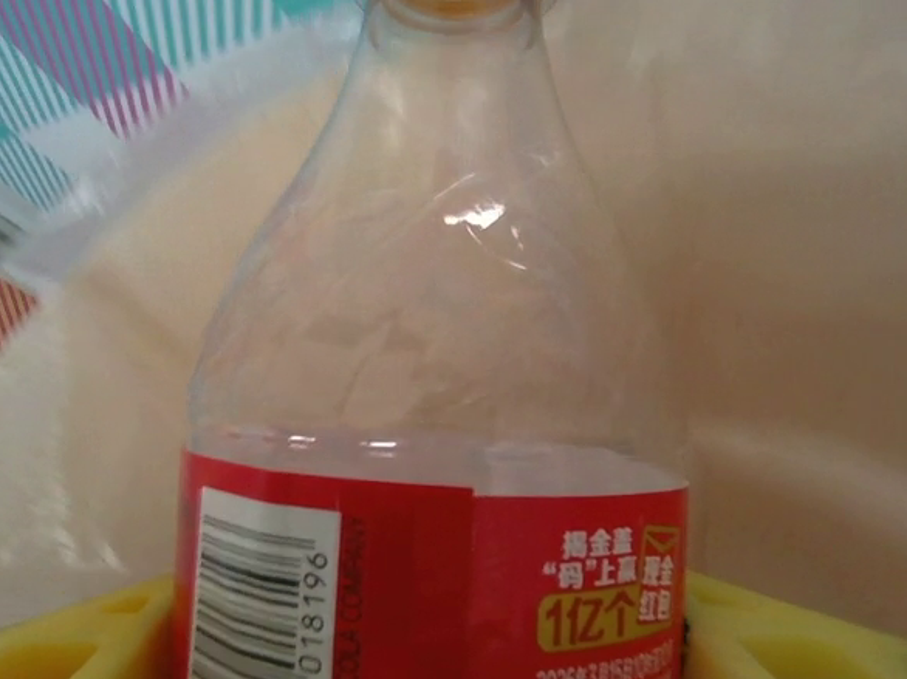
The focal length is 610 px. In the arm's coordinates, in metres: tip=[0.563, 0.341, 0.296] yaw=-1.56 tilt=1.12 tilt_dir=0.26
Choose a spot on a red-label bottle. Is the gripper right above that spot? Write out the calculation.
Red-label bottle: at (427, 464)
Going straight down, the gripper lands at: (414, 602)
Gap right in the image ≈ 0.020 m
Gap up in the image ≈ 0.004 m
Image right, in the arm's axes = (cos(yaw), sin(yaw)) = (cos(-1.56), sin(-1.56)) = (0.011, -1.000)
Image up, in the arm's axes = (-sin(yaw), cos(yaw)) = (1.000, 0.011)
Move = gap right · image right + gap up · image up = 0.020 · (0.011, -1.000) + 0.004 · (1.000, 0.011) = (0.004, -0.020) m
New position = tip + move = (0.563, 0.341) + (0.004, -0.020) = (0.567, 0.321) m
Distance to move = √(0.004² + (-0.020)²) = 0.02040 m
Lined up (within 0.02 m)? 0.02040 ≥ 0.02, so no
